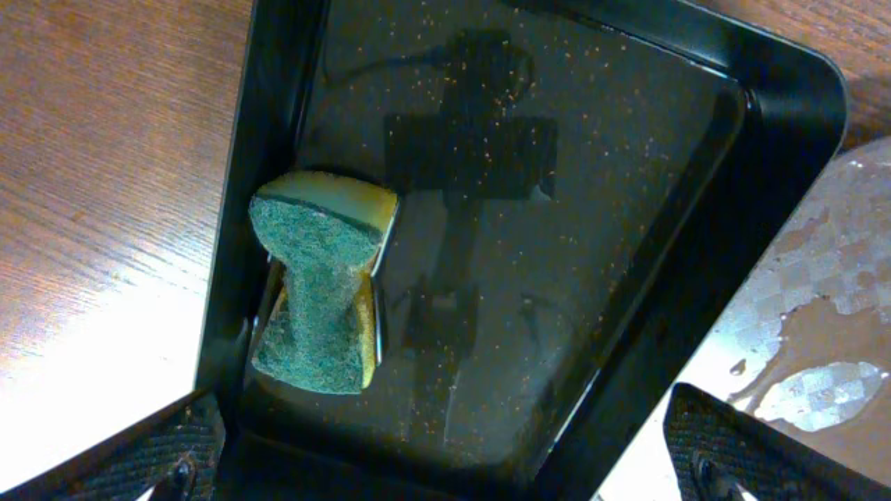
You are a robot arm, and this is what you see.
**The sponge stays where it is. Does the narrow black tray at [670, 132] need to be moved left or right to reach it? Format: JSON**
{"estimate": "left"}

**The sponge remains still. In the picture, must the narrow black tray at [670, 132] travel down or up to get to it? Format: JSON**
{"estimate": "down"}

